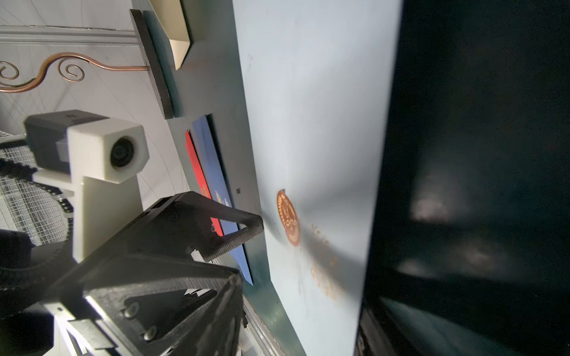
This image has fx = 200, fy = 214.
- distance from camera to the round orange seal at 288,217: 12.3 cm
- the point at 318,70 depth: 6.6 cm
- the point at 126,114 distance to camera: 65.1 cm
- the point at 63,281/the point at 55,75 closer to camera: the point at 63,281
